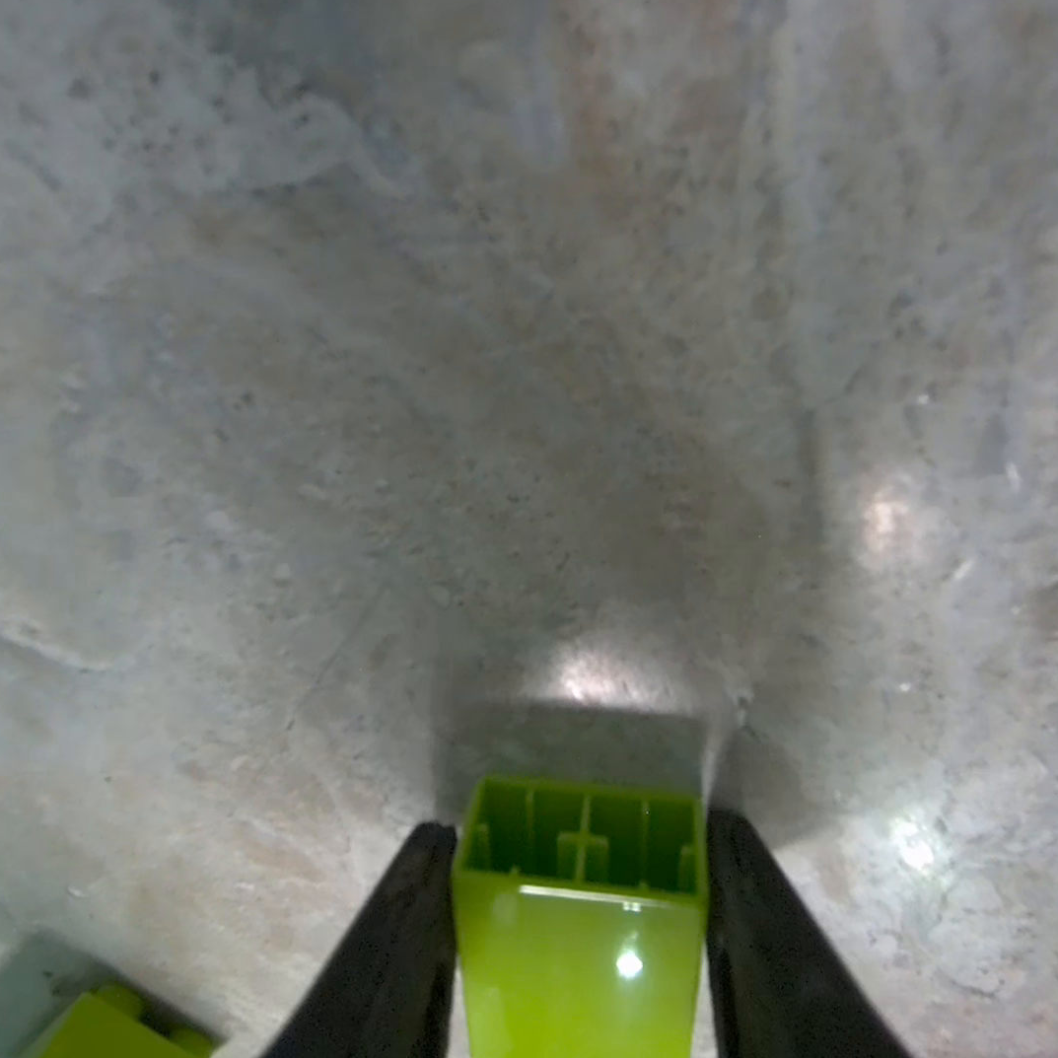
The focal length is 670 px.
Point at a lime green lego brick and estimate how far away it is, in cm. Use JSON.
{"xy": [578, 881], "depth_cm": 8.1}
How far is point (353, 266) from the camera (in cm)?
6.9
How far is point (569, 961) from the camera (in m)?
0.082
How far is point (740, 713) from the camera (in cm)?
8.7
